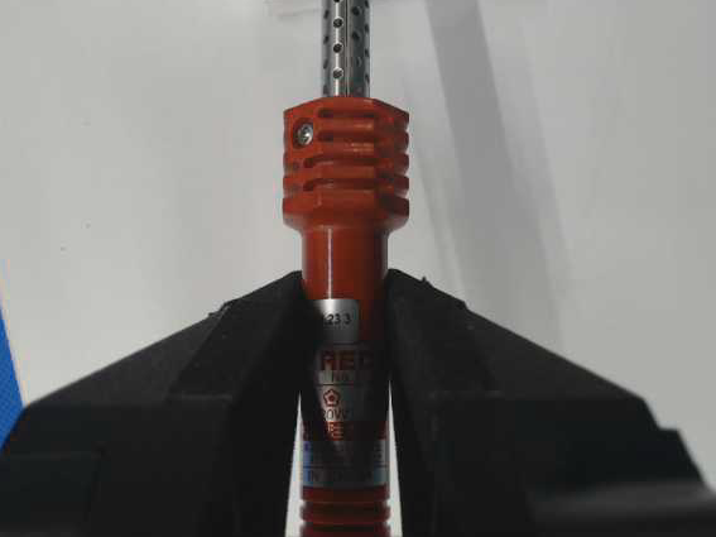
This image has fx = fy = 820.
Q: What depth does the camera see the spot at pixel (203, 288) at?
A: 212 mm.
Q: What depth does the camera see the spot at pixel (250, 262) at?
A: 211 mm.
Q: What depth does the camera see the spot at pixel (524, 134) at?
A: 211 mm.
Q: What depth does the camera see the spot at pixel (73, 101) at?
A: 208 mm.
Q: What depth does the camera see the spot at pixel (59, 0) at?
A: 206 mm.
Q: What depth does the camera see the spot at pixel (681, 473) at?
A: 61 mm.
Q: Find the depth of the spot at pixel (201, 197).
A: 210 mm.
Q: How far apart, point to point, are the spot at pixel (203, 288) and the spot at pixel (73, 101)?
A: 58 mm.
